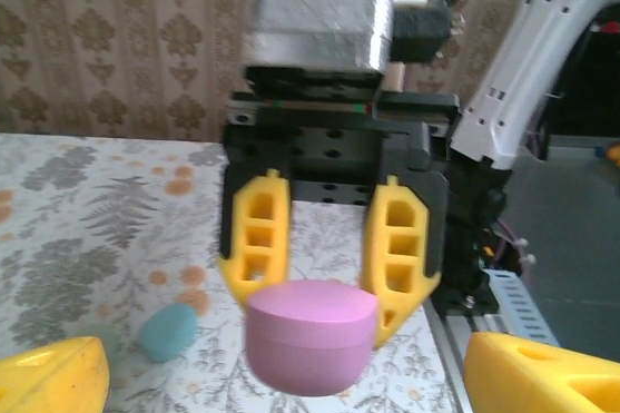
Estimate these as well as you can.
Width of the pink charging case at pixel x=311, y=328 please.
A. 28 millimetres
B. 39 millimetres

B

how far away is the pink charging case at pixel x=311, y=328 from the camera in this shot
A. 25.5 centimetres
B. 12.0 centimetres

B

